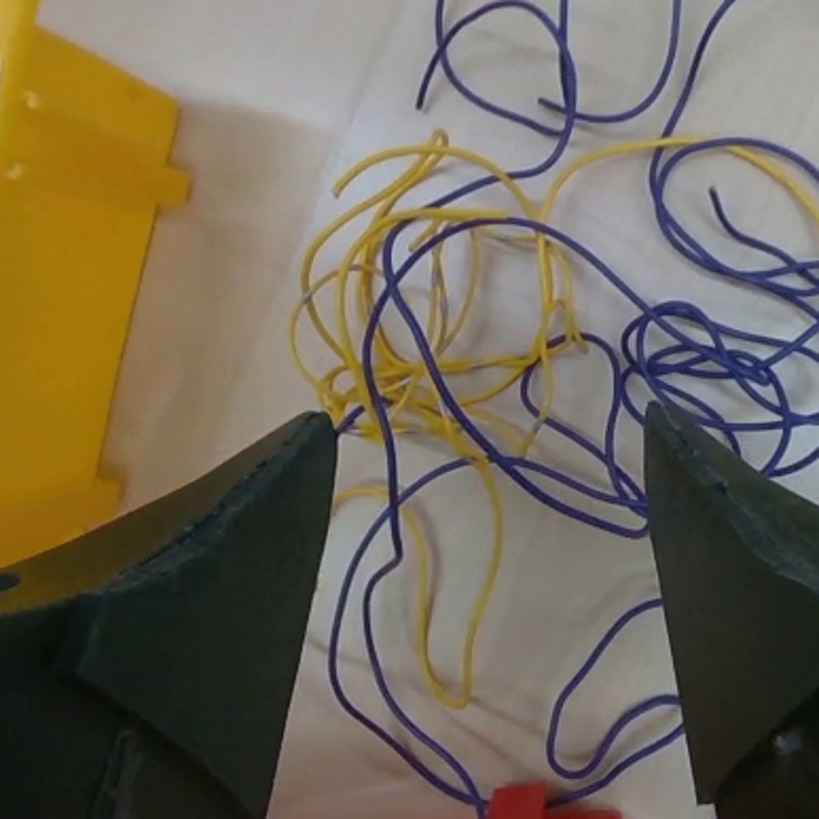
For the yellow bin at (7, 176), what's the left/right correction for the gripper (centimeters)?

Left by 9.9 cm.

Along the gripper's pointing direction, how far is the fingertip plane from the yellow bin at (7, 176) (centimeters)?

5.1 cm.

